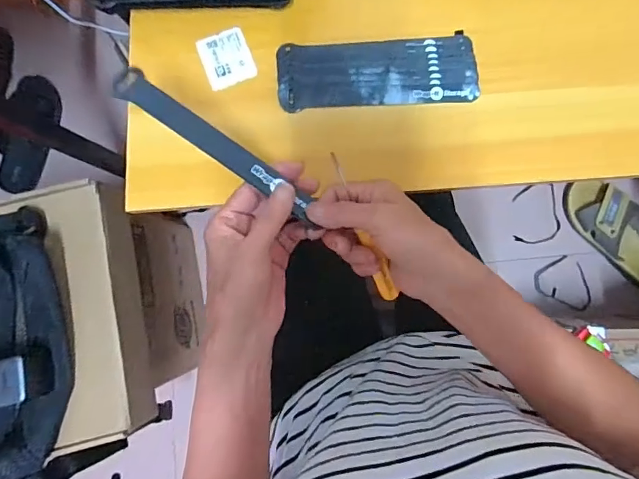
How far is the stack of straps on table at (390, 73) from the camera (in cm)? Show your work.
Edge pixels: (277, 78), (477, 67)
Real size ≈ 20.6 cm
Size in pixels = √((477 - 277)² + (78 - 67)²) = 200 px
Focal length ≈ 440 px
Depth = focal length × real size / size in pixels = 440 × 20.6 / 200 = 45.3 cm
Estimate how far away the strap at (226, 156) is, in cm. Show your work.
Edge pixels: (117, 76), (307, 206)
Real size ≈ 16.8 cm
Size in pixels = √((307 - 117)² + (206 - 76)²) = 230 px
Depth = focal length × real size / size in pixels = 440 × 16.8 / 230 = 32.1 cm
